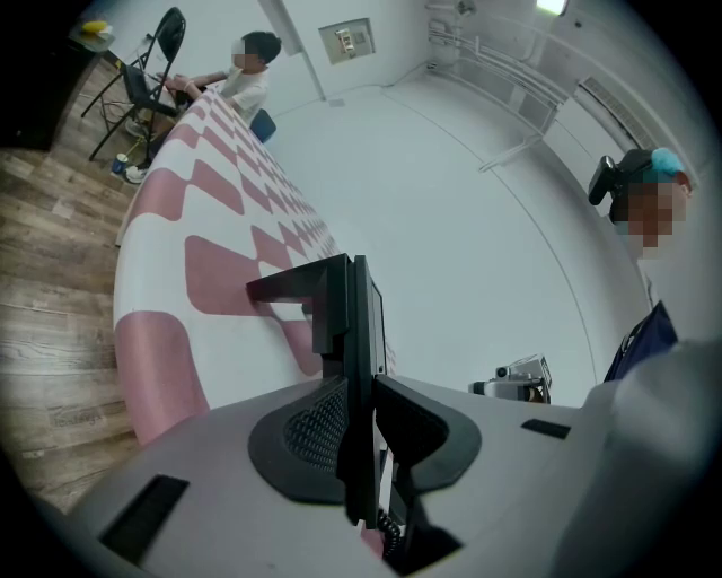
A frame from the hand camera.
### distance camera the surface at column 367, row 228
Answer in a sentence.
Its depth is about 1.098 m.

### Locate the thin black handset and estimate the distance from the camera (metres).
column 358, row 339, 0.102 m

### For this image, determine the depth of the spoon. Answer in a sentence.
There isn't a spoon in this view.

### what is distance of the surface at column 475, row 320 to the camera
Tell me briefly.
0.888 m, roughly.

